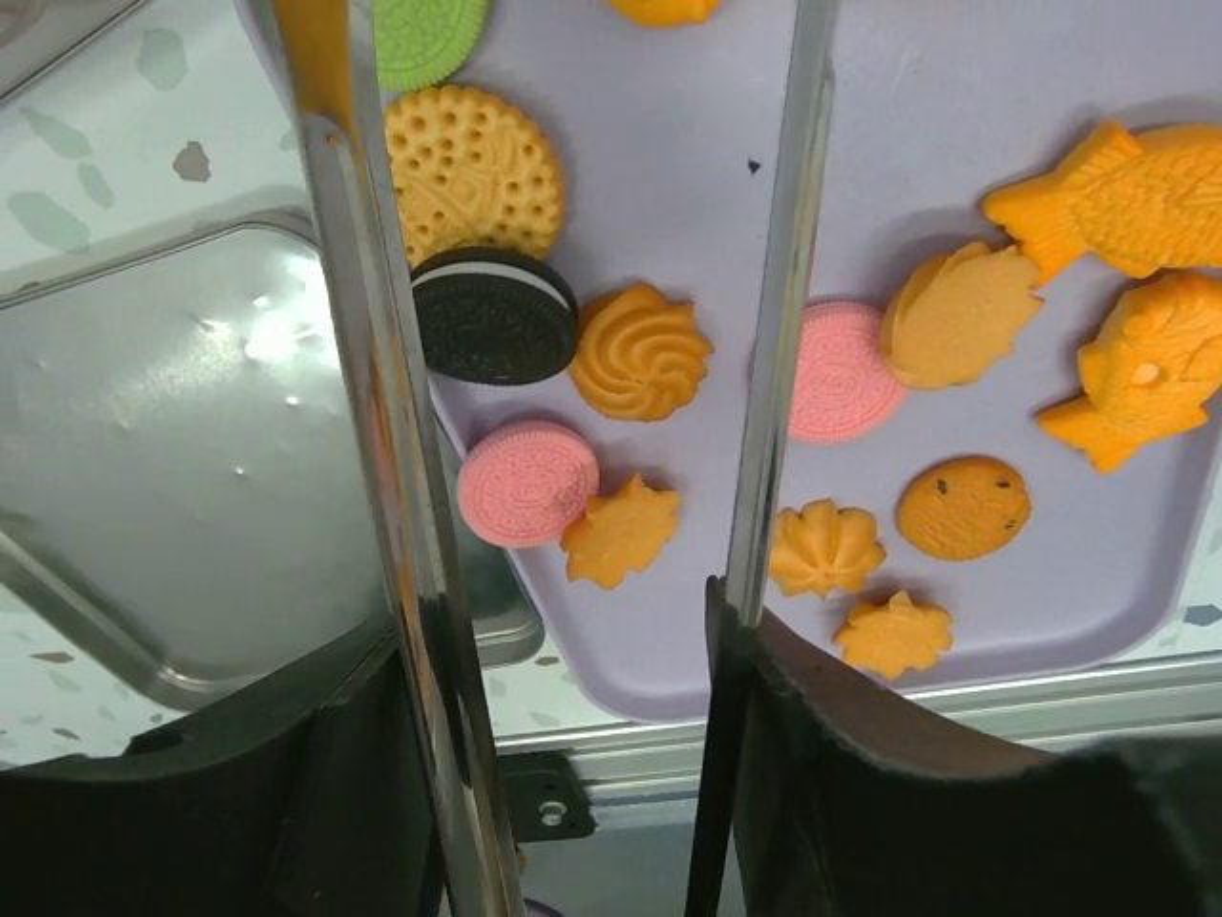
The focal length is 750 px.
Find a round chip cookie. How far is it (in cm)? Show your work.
Location: (965, 507)
Edge pixels: (899, 530), (1024, 488)
Span in pixels = √((1024 - 899)² + (530 - 488)²) = 132 px
Real span ≈ 4.0 cm
Depth = focal length · real span / span in pixels = 750 · 4.0 / 132 = 22.7 cm
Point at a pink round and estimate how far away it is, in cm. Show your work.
Location: (527, 478)
Edge pixels: (473, 531), (577, 435)
Span in pixels = √((577 - 473)² + (531 - 435)²) = 142 px
Real span ≈ 4.4 cm
Depth = focal length · real span / span in pixels = 750 · 4.4 / 142 = 23.2 cm
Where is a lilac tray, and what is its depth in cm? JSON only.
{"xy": [961, 94], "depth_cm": 16.8}
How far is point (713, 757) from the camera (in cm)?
11.6
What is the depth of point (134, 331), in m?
0.214
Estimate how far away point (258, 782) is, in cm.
6.4
